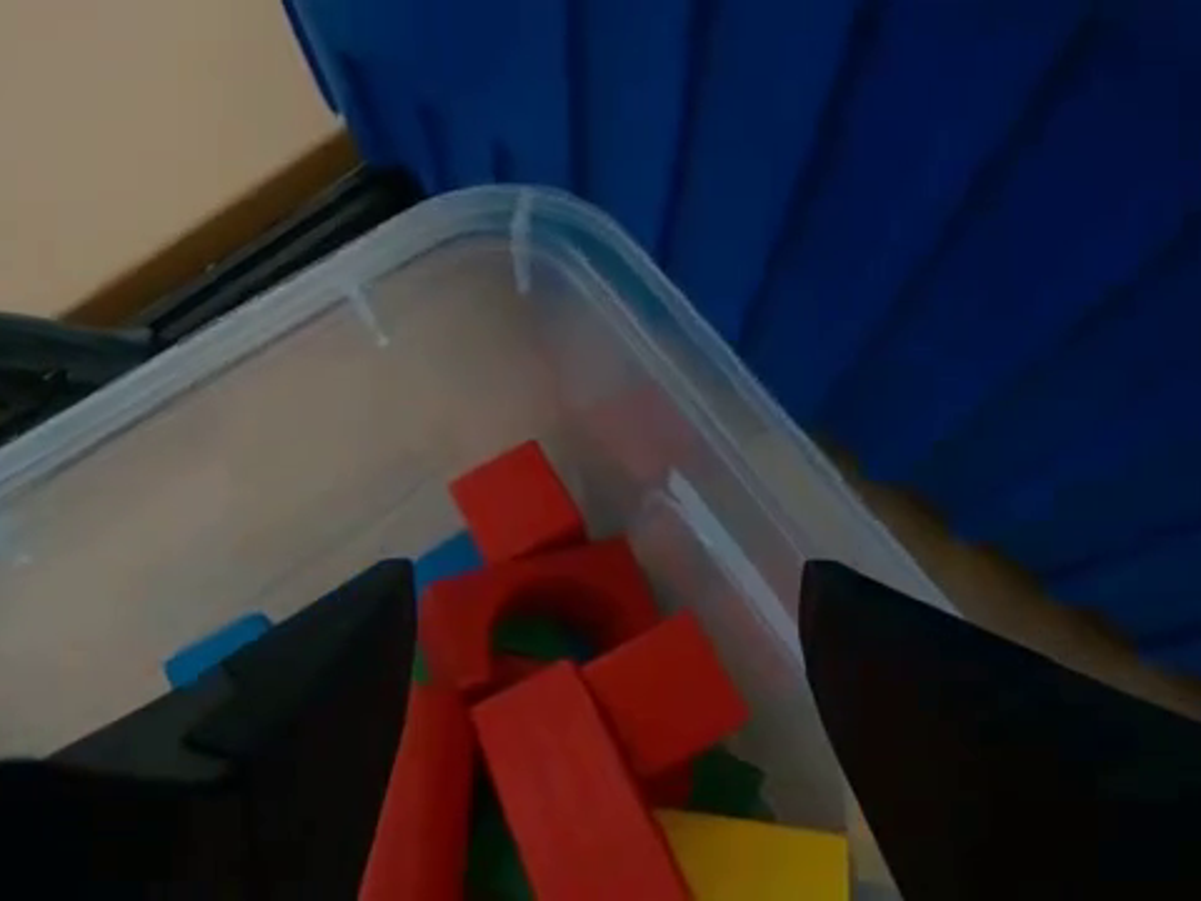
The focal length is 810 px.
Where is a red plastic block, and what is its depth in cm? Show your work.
Location: (591, 842)
Edge pixels: (513, 834), (630, 776)
Apparent span = √((630 - 513)² + (834 - 776)²) = 131 px
Actual span ≈ 2.9 cm
Depth = focal length · actual span / apparent span = 810 · 2.9 / 131 = 17.9 cm
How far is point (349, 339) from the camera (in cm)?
17.0
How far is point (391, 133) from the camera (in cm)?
30.6
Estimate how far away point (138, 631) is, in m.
0.289
